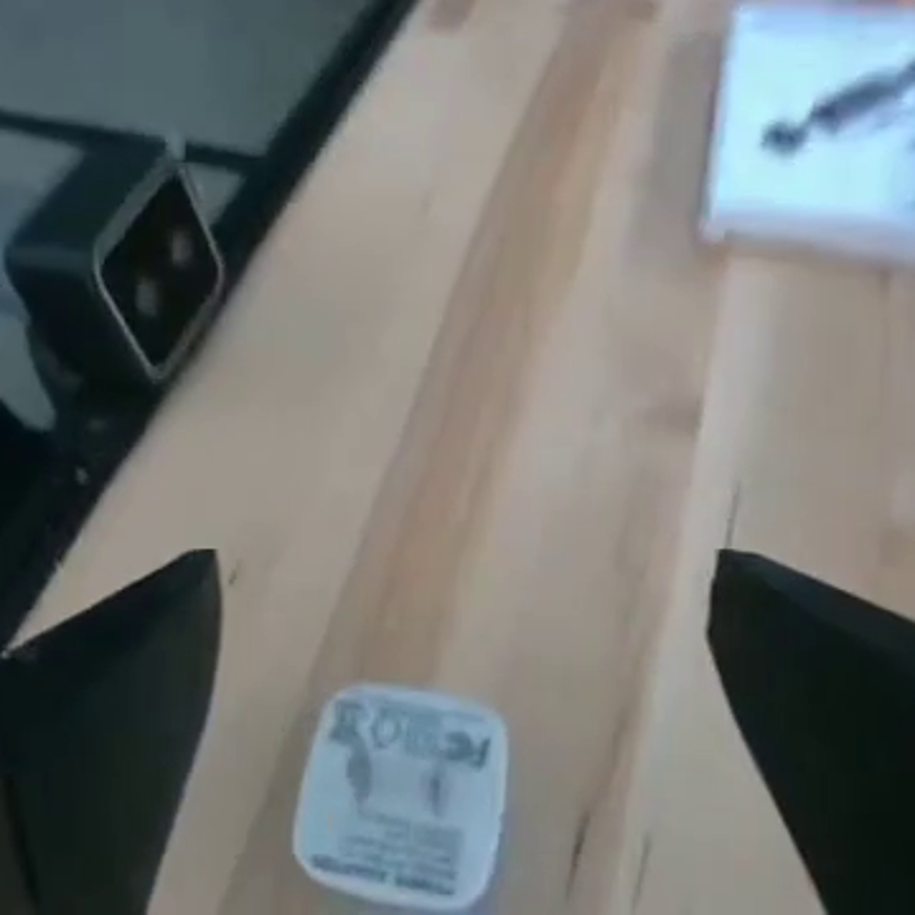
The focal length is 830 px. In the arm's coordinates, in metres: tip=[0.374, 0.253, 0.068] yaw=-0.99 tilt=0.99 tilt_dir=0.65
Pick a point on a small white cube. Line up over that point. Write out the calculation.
Small white cube: pixel (397, 789)
Going straight down, the gripper lands at: (493, 704)
Gap right in the picture ≈ -0.017 m
Gap up in the picture ≈ -0.014 m
Picture right, in the arm's axes = (cos(yaw), sin(yaw)) = (cos(-0.99), sin(-0.99)) = (0.549, -0.836)
Picture up, in the arm's axes = (-sin(yaw), cos(yaw)) = (0.836, 0.549)
Move = gap right × picture right + gap up × picture up = -0.017 × (0.549, -0.836) + (-0.014) × (0.836, 0.549) = (-0.021, 0.007) m
Target = tip + move = (0.374, 0.253) + (-0.021, 0.007) = (0.353, 0.260) m
Length of the move = √((-0.021)² + 0.007²) = 0.022 m
Lined up before the move (within 0.02 m)? 0.022 ≥ 0.02, so no
